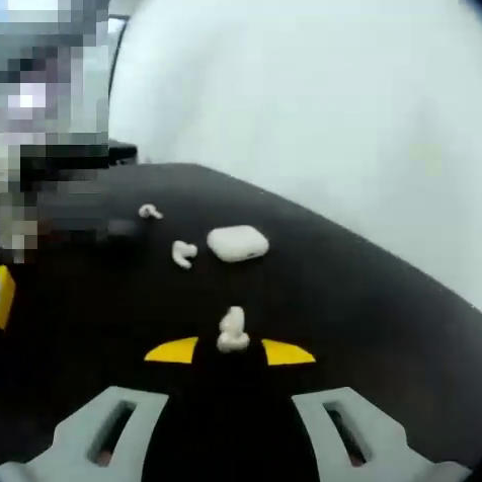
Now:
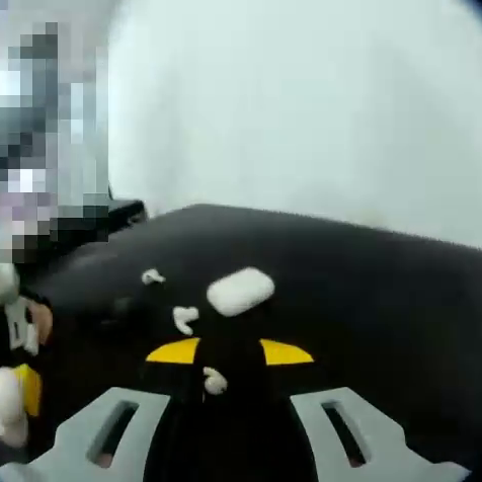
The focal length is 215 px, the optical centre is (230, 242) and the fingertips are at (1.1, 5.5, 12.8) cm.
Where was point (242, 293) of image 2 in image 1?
[240, 244]
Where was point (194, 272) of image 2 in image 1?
[192, 218]
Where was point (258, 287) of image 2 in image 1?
[255, 243]
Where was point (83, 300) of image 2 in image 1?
[76, 217]
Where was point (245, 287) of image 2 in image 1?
[243, 240]
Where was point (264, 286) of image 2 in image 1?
[260, 243]
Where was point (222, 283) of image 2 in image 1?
[221, 231]
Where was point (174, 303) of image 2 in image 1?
[173, 239]
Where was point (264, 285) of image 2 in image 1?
[260, 242]
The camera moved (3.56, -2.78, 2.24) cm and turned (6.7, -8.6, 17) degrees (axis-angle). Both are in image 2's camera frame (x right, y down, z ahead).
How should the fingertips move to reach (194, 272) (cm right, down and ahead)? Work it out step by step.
In image 1: (192, 218)
Lens distortion: small
With the camera's turn undone = (192, 218) rotated by (-6.7, 8.6, -17) degrees = (223, 250)
Shift in x = 223 - 194 = 29 px
Pixels from centre = 223 - 230 = -7 px
Depth = (focal length * move right - pixels from centre * move ahead) / shift = (215 * 3.56 - (-7) * 2.24) / 29 = (765.4 - (-15.68)) / 29 = 781.08 / 29 = 26.9 cm
Right of the camera ≈ -4.6 cm
Down from the camera ≈ 3.9 cm
From the fingertips = (right, down, depth) - fingertips = (-4.6, 3.9, 26.9) - (1.1, 5.5, 12.8) = (-5.7, -1.6, 14.1) cm
Between the fingers? no
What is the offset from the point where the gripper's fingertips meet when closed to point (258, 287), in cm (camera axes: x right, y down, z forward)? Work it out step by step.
In image 1: (255, 243)
Lens distortion: small
With the camera's turn undone = (255, 243) rotated by (-6.7, 8.6, -17) degrees = (291, 256)
Shift in x = 291 - 258 = 33 px
Pixels from centre = 291 - 230 = 61 px
Depth = (focal length * move right - pixels from centre * move ahead) / shift = (215 * 3.56 - 61 * 2.24) / 33 = (765.4 - 136.64) / 33 = 628.76 / 33 = 19.1 cm
Right of the camera = (x - centre x) * depth / focal length = (258 - 230) * 19.1 / 215 = 2.5 cm
Down from the camera = (y - centre y) * depth / focal length = (287 - 242) * 19.1 / 215 = 4.0 cm
From the fingertips = (right, down, depth) - fingertips = (2.5, 4.0, 19.1) - (1.1, 5.5, 12.8) = (1.4, -1.5, 6.3) cm
Between the fingers? no
